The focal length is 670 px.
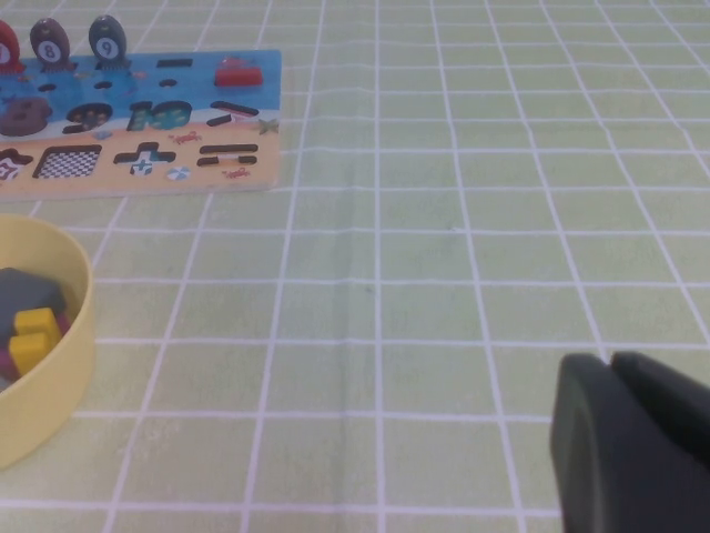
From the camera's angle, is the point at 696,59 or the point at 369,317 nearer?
the point at 369,317

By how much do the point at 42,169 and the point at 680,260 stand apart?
0.353 m

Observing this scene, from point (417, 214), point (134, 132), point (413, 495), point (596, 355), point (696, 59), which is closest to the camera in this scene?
point (413, 495)

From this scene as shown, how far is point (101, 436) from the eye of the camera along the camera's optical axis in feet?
0.858

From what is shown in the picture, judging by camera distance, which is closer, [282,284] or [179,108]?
[282,284]

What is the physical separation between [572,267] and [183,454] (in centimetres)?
20.0

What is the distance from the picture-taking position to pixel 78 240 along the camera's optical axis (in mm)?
354

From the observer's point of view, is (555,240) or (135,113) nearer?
(555,240)

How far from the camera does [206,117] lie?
43.9 cm

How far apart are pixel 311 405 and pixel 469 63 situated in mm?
328

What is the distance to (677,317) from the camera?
0.989ft

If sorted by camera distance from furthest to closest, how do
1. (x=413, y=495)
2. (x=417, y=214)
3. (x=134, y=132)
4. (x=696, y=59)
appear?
(x=696, y=59) > (x=134, y=132) > (x=417, y=214) > (x=413, y=495)

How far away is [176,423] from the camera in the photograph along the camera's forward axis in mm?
265

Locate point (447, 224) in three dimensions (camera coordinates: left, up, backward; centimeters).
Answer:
(-5.4, 2.6, -35.6)

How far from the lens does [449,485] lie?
24.2 centimetres

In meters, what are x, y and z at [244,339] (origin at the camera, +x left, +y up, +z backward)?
(0.045, -0.029, -0.298)

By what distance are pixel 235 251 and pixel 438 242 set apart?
104mm

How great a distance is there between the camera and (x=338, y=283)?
12.73 inches

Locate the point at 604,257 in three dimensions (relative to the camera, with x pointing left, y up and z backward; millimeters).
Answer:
(-128, 8, -333)

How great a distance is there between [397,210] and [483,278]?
0.223ft

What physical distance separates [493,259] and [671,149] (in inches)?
6.18

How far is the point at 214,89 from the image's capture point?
0.469 metres

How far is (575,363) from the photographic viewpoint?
109 mm
